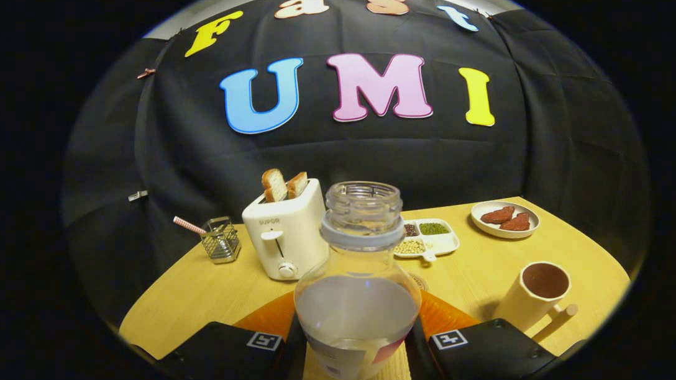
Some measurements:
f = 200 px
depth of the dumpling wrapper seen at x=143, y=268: can't see any dumpling wrapper
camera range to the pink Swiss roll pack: no pink Swiss roll pack in view
pixel of the pale wooden table: x=217, y=295
real distance the point at x=447, y=163 to the point at x=366, y=290: 742 millimetres
distant one of the bottle, the point at x=419, y=197: the point at x=419, y=197
the divided dish range from camera: 404 millimetres
the point at x=261, y=170–the point at x=342, y=119 distance: 335 millimetres
